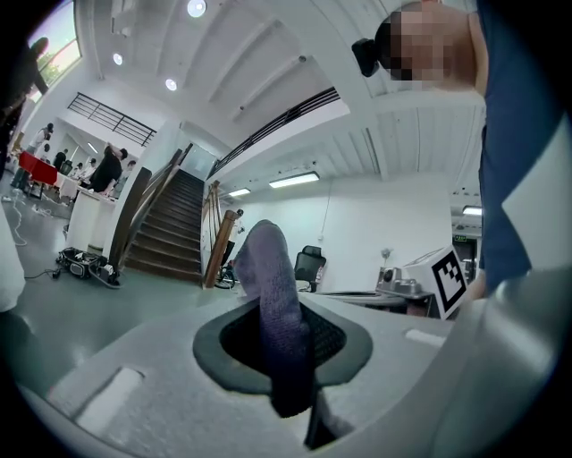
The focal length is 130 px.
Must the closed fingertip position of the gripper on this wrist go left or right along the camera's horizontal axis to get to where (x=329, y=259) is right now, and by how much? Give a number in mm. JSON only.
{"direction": "right", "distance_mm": 726}

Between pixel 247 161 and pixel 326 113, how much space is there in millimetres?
1681

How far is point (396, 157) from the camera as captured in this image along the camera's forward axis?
1559 mm

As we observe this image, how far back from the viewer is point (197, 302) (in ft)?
4.281

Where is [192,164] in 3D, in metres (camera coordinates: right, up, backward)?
(-4.859, 3.330, -5.993)

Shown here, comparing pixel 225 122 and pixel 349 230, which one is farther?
pixel 225 122

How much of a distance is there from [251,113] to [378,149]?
5611 mm

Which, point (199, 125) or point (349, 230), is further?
point (199, 125)

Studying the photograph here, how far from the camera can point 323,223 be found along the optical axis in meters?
2.415

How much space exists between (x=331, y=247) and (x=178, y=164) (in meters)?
6.087

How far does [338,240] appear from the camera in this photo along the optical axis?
2.115 m

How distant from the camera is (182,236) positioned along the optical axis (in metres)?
2.260

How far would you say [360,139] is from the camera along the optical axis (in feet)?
5.078

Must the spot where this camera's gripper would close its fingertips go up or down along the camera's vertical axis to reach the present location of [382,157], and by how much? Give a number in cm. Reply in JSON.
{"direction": "up", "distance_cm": 96.9}

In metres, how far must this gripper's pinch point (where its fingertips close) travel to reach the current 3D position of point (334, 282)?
2.111

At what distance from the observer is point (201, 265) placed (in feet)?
6.807

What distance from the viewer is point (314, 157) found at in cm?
224.0

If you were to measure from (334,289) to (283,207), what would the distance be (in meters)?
2.162

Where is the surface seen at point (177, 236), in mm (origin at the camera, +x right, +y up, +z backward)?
(-2020, -187, -2166)

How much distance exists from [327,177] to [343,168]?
1.459 ft

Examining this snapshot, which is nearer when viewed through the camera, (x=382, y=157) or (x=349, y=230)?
(x=382, y=157)

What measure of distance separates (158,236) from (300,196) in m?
2.942

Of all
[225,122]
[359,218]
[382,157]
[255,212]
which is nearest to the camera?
[382,157]

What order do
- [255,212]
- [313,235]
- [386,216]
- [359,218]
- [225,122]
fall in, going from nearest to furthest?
[386,216] → [359,218] → [313,235] → [255,212] → [225,122]

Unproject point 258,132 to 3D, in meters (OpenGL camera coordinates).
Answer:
(-0.666, 2.464, -3.092)

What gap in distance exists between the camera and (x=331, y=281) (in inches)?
76.94

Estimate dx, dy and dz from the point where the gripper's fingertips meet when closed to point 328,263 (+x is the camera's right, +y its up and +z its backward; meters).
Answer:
(0.710, -0.543, -1.980)
